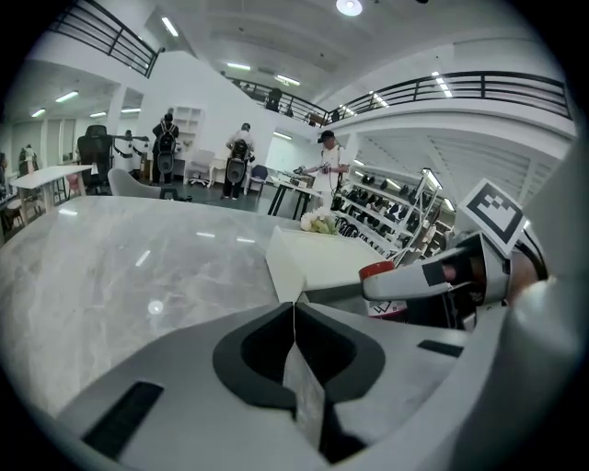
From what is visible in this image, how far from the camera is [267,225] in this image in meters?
0.44

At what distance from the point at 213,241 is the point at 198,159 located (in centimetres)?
381.1

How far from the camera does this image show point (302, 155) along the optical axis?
579.3 centimetres

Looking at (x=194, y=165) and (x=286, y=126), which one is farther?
(x=286, y=126)

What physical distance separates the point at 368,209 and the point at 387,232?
2.264 ft

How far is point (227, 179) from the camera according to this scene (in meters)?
2.67

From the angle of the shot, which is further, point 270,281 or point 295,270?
point 270,281

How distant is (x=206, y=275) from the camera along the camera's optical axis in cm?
21.3

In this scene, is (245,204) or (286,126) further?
(286,126)

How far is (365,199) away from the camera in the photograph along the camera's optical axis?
3.10 m

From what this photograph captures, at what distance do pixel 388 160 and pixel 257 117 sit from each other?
169.65 inches

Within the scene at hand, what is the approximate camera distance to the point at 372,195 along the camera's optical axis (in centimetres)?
291.3

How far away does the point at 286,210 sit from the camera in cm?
322.5

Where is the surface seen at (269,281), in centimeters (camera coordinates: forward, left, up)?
(25.0, 4.3, -9.0)

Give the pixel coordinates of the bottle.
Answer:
(375, 269)

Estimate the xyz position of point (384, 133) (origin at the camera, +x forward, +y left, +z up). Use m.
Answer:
(2.240, -1.957, 2.131)

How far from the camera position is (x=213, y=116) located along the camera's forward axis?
2522 mm

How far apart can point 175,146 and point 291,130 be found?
149.74 inches
